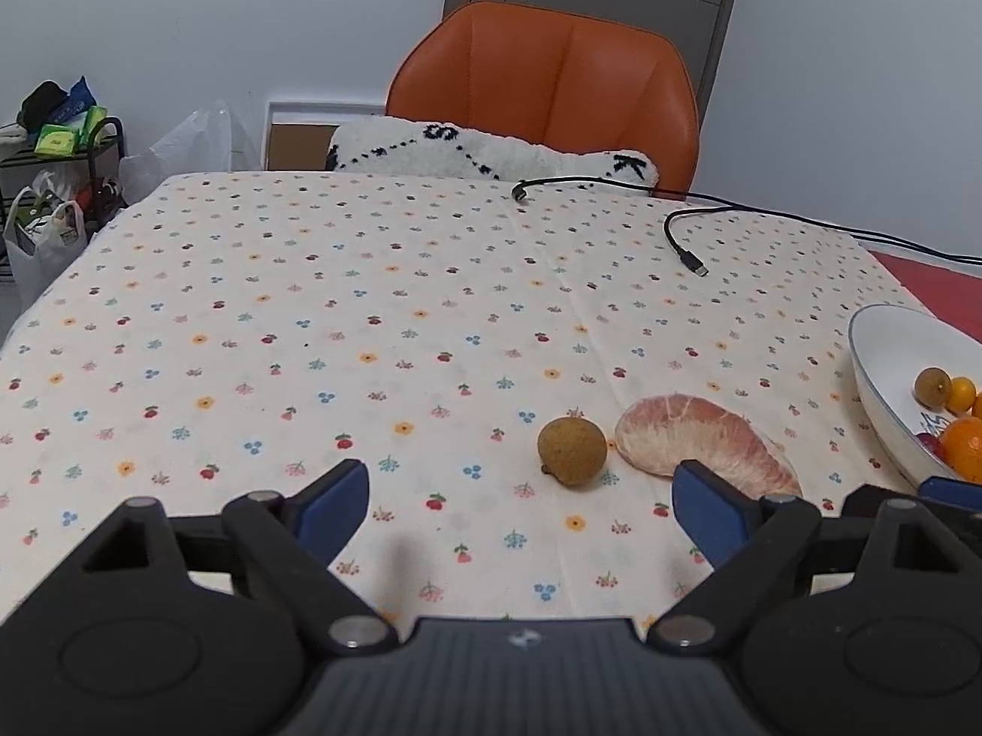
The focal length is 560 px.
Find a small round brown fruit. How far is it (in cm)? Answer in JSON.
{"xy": [572, 448], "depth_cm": 21.1}
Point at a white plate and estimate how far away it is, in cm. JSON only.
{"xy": [894, 343], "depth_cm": 32.5}
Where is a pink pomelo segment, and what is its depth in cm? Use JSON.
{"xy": [660, 431], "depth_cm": 23.2}
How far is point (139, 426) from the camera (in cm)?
19.4
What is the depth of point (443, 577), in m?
0.174
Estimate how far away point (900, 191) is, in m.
0.957
